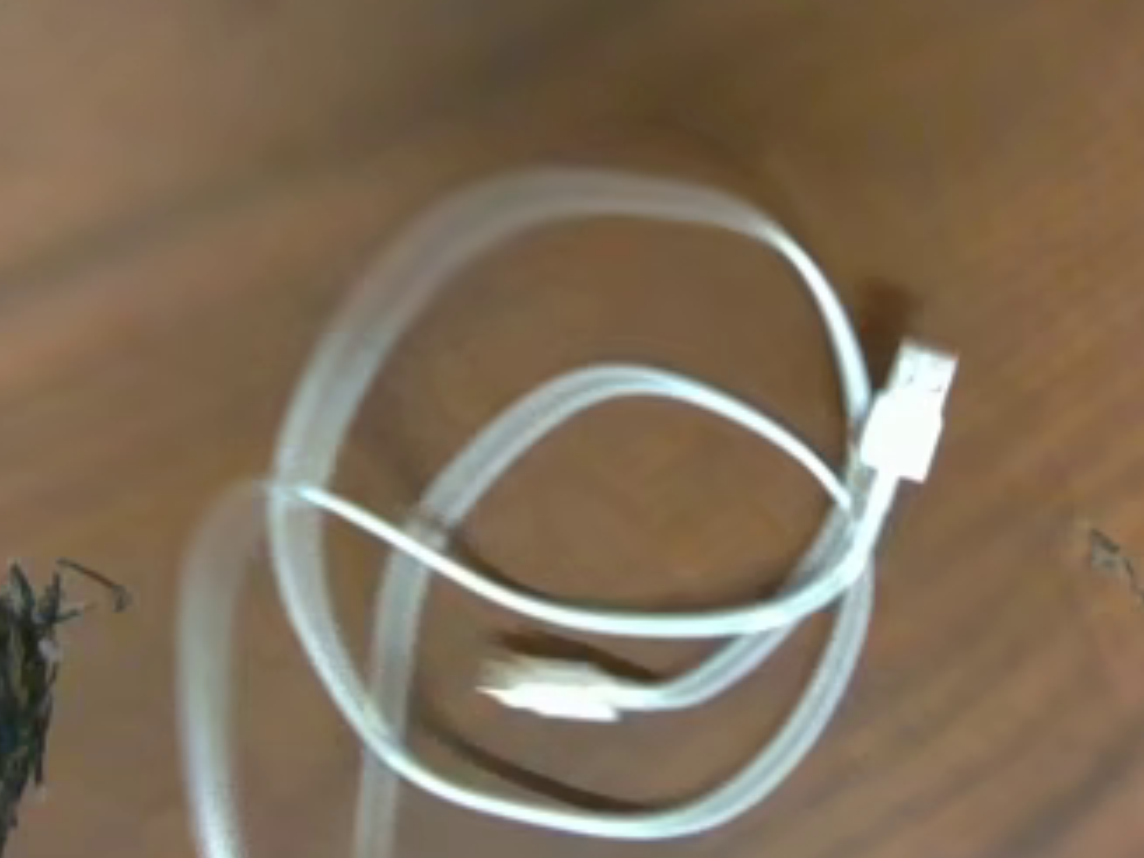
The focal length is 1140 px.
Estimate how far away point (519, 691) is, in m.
0.241
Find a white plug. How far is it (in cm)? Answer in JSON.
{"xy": [904, 429], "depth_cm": 24.1}
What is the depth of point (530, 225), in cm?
26.6
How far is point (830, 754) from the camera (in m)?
0.235
